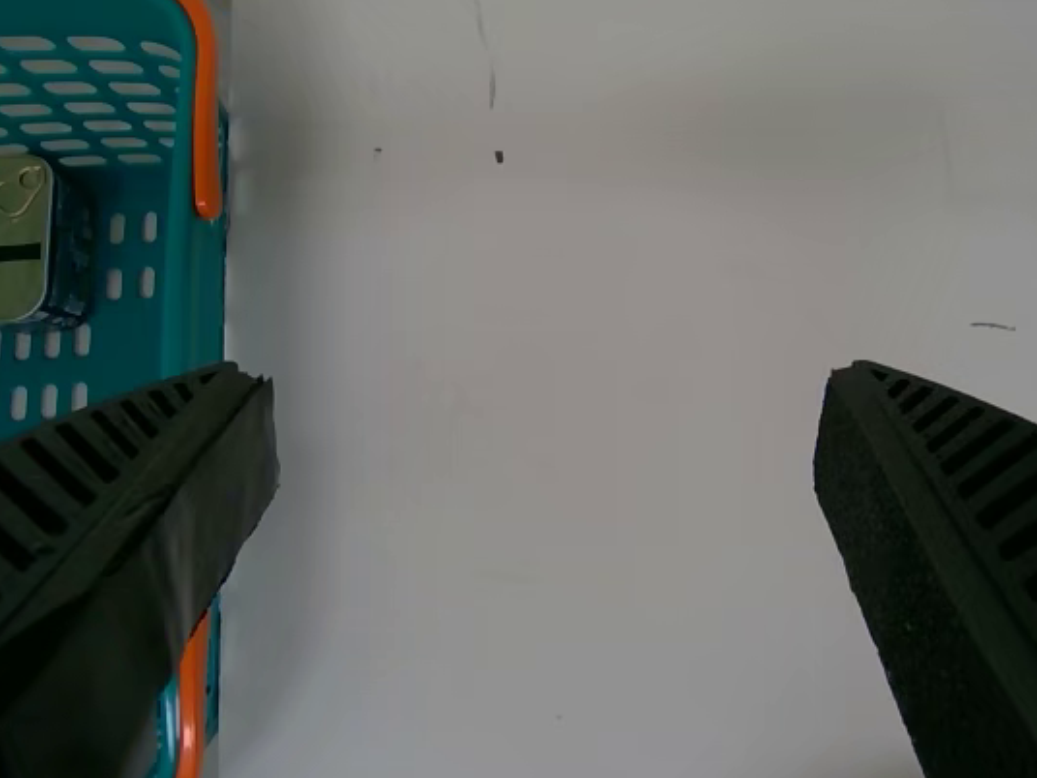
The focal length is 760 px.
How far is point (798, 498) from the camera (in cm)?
34.9
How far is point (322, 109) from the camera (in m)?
0.368
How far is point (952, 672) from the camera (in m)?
0.072
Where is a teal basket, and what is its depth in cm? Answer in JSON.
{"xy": [88, 57], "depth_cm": 37.4}
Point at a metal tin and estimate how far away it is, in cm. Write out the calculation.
Location: (37, 231)
Edge pixels: (35, 157), (35, 322)
Size in pixels = 322 - 157 = 165 px
Actual size ~ 9.8 cm
Depth = focal length * actual size / size in pixels = 760 * 9.8 / 165 = 45.1 cm
